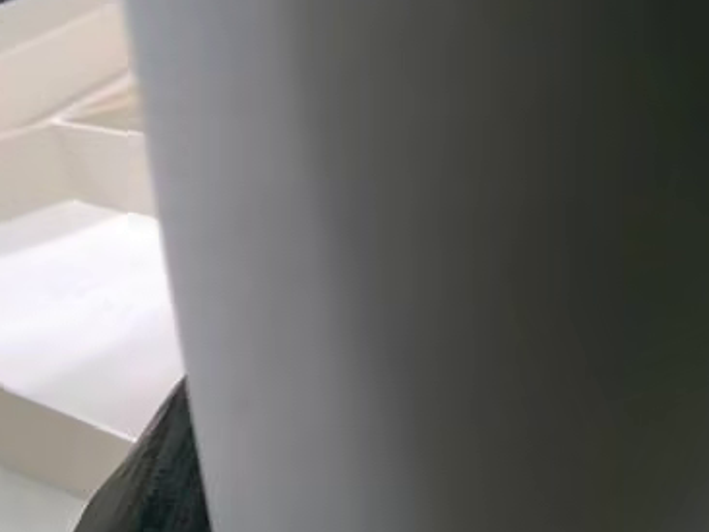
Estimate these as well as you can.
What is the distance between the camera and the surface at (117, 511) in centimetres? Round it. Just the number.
6
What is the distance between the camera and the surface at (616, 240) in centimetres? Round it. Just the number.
5
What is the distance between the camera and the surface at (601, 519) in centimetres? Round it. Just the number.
5
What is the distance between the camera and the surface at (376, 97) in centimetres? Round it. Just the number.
4
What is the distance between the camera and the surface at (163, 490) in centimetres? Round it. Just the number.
6
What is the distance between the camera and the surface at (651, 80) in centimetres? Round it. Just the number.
4
